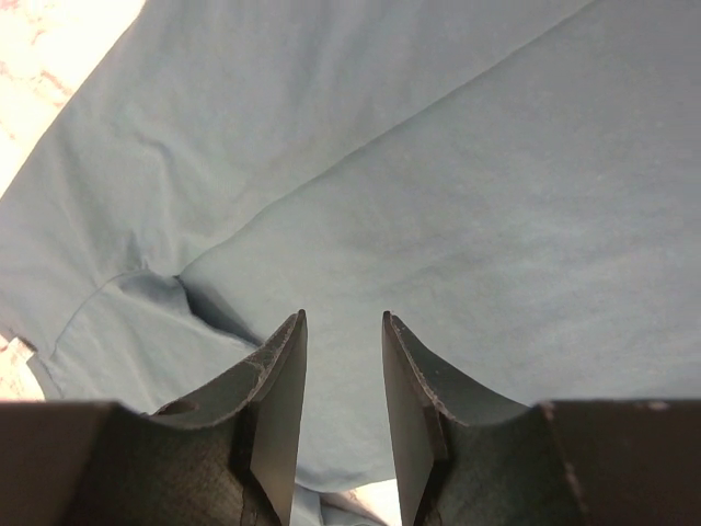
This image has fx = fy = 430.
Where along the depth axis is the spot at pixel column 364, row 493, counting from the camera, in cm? I'd estimate 35 centimeters.
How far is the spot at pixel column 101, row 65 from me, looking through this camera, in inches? Depth: 11 inches.
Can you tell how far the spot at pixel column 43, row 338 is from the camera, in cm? Its depth is about 44 centimeters.
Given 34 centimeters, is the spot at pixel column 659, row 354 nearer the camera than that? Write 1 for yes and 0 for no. 1
